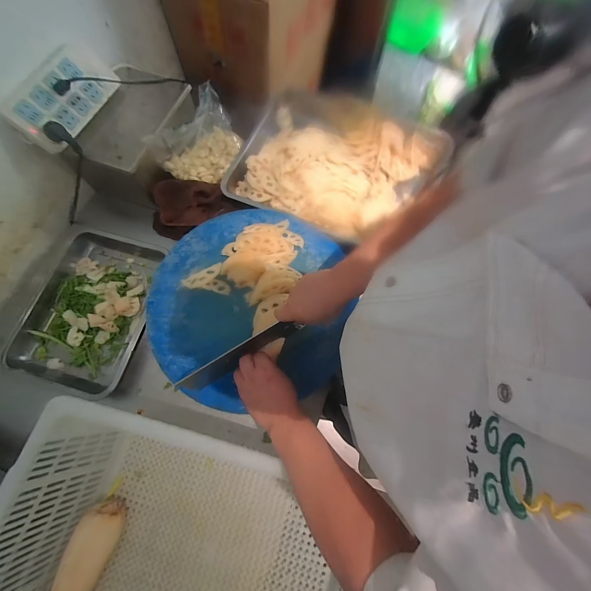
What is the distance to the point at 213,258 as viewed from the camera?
584 mm

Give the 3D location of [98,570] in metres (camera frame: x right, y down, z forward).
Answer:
(-0.336, 0.469, 0.466)

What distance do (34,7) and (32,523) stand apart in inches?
36.64

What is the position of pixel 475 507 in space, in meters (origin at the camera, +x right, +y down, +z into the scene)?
(0.109, 0.128, 0.165)

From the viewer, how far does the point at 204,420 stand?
0.540 m

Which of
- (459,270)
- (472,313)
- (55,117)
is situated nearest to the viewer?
(472,313)

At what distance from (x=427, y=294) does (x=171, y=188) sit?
0.641 m

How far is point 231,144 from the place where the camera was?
702 millimetres

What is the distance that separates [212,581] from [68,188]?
891 millimetres

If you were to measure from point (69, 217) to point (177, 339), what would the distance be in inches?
18.54

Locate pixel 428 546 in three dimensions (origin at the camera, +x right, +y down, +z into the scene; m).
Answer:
(0.089, 0.167, 0.183)

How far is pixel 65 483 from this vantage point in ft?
1.467

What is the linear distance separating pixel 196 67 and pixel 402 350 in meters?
1.041

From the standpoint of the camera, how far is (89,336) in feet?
1.948

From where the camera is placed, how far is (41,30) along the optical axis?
1.862 feet

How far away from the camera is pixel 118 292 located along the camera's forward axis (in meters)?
0.623

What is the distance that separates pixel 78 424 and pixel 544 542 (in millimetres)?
565

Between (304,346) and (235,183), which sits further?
(235,183)

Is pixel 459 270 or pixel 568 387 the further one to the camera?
pixel 459 270

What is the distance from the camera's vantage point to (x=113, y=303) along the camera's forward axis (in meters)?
0.611

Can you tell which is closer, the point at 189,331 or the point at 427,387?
the point at 427,387

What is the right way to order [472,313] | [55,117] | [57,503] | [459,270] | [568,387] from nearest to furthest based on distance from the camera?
[568,387] < [472,313] < [459,270] < [57,503] < [55,117]

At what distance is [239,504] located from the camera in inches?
20.06
